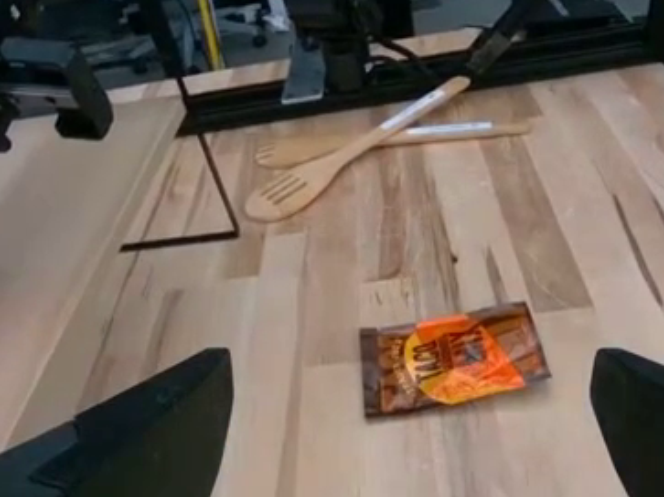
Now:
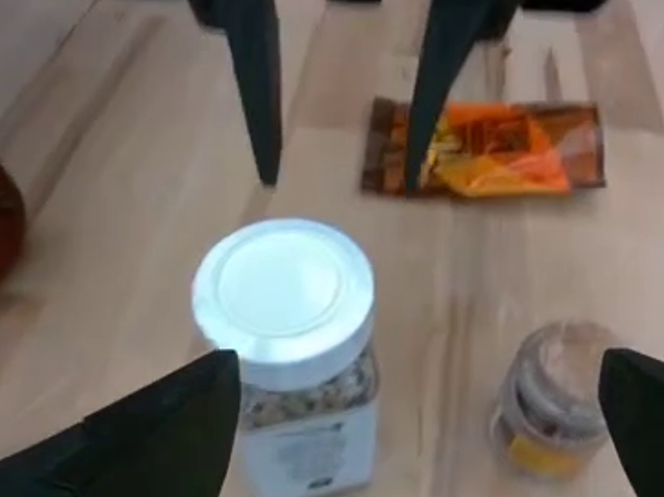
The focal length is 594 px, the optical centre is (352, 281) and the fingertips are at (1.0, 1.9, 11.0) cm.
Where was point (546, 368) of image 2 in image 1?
out of view
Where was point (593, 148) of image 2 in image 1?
[534, 347]
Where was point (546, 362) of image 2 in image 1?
out of view
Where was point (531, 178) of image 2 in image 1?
[493, 381]
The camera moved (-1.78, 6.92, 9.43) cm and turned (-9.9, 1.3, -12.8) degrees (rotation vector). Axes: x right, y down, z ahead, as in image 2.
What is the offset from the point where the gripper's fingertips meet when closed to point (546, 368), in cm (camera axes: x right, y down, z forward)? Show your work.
In image 1: out of view, so can't triangulate
Depth ≈ 18.9 cm
Right of the camera = (x − centre x) × depth / focal length = (546 − 352) × 18.9 / 594 = 6.2 cm
Down from the camera = (y − centre y) × depth / focal length = (368 − 281) × 18.9 / 594 = 2.8 cm
Offset = (right, down, depth) − fingertips = (6.2, 2.8, 18.9) − (1.0, 1.9, 11.0) = (5.2, 0.9, 7.9) cm
Would closing now pinch that exact spot? no
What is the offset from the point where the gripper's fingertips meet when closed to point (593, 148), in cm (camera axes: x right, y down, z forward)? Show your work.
In image 1: (534, 347)
Lens distortion: small
Without the rotation = (534, 347) rotated by (9.9, -1.3, 12.8) degrees = (510, 281)
Shift in y = 281 − 148 = 133 px
Pixels from centre = 281 − 281 = 0 px
Depth = (focal length × move down − pixels from centre × move ahead) / shift = (594 × 6.92 − 0 × 9.43) / 133 = (4110.48 − 0) / 133 = 4110.48 / 133 = 30.9 cm
Right of the camera = (x − centre x) × depth / focal length = (593 − 352) × 30.9 / 594 = 12.5 cm
Down from the camera = (y − centre y) × depth / focal length = (148 − 281) × 30.9 / 594 = -6.9 cm
Offset = (right, down, depth) − fingertips = (12.5, -6.9, 30.9) − (1.0, 1.9, 11.0) = (11.5, -8.8, 19.9) cm
Would closing now pinch that exact spot? no
